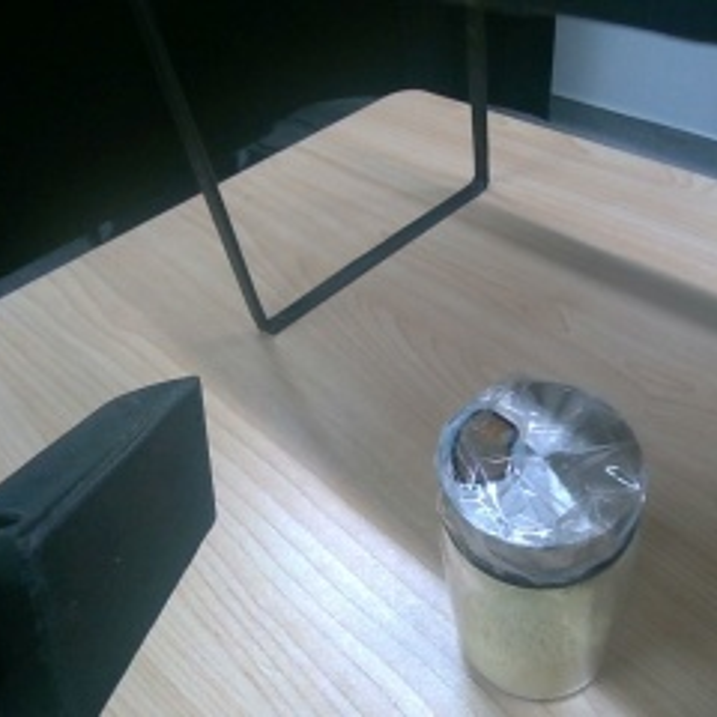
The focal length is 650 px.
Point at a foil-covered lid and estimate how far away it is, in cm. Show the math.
Location: (539, 455)
Opposite edges: (440, 482), (646, 482)
Apparent size = 646 - 440 = 206 px
Actual size ~ 6.0 cm
Distance = focal length * actual size / apparent size = 650 * 6.0 / 206 = 18.9 cm
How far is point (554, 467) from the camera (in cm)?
19.4
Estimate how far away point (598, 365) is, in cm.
38.7
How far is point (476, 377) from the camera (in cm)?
39.2
